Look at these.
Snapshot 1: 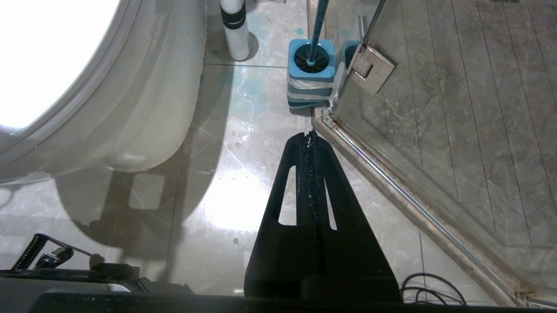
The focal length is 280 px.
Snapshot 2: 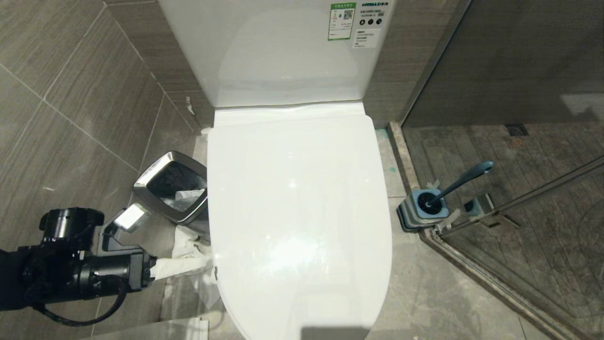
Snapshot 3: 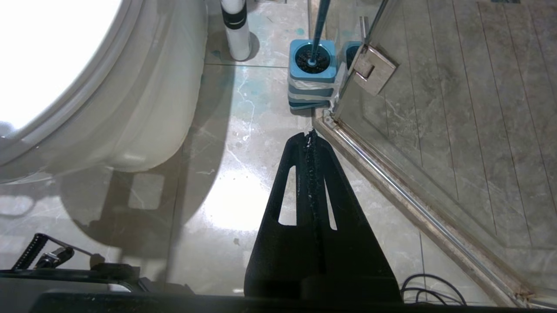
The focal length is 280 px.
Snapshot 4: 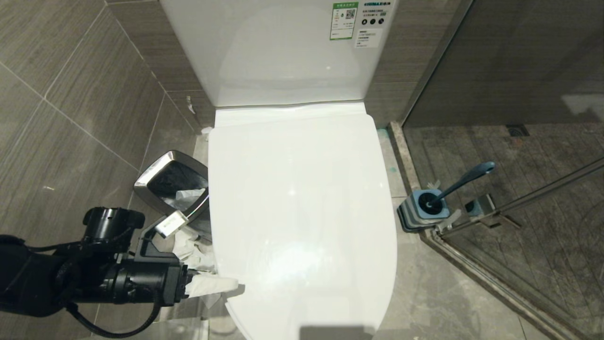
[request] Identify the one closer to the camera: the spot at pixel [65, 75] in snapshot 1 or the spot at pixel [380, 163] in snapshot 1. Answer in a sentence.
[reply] Between the spot at pixel [65, 75] in snapshot 1 and the spot at pixel [380, 163] in snapshot 1, the one more in the foreground is the spot at pixel [65, 75] in snapshot 1.
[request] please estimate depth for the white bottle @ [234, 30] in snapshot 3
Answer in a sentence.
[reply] The distance between the lens and the white bottle @ [234, 30] in snapshot 3 is 668 mm.
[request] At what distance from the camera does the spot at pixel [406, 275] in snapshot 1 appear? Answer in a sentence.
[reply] Measured from the camera, the spot at pixel [406, 275] in snapshot 1 is 605 mm away.
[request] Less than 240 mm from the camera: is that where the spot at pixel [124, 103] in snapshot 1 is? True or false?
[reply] False.
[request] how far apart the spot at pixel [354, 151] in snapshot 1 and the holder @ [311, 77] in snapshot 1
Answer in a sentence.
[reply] The distance of the spot at pixel [354, 151] in snapshot 1 from the holder @ [311, 77] in snapshot 1 is about 203 mm.
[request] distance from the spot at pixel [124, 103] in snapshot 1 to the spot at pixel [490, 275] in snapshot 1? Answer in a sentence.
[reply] The estimated distance from the spot at pixel [490, 275] in snapshot 1 to the spot at pixel [124, 103] in snapshot 1 is 718 mm.
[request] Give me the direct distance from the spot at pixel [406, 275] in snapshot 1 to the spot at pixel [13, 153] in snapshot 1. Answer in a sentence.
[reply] The distance from the spot at pixel [406, 275] in snapshot 1 to the spot at pixel [13, 153] in snapshot 1 is 671 mm.
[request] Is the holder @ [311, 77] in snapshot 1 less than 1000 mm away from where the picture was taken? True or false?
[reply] True.
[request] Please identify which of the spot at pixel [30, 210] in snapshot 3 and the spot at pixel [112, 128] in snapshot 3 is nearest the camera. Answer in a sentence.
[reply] The spot at pixel [30, 210] in snapshot 3 and the spot at pixel [112, 128] in snapshot 3 differ in depth, and the closer of them is the spot at pixel [112, 128] in snapshot 3.
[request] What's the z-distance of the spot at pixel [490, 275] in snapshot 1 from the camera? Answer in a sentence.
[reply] Seen from the camera, the spot at pixel [490, 275] in snapshot 1 lies at a depth of 567 mm.
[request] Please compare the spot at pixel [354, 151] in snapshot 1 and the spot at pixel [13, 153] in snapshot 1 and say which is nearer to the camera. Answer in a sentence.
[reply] Comparing the spot at pixel [354, 151] in snapshot 1 and the spot at pixel [13, 153] in snapshot 1, the smaller distance from the camera belongs to the spot at pixel [13, 153] in snapshot 1.
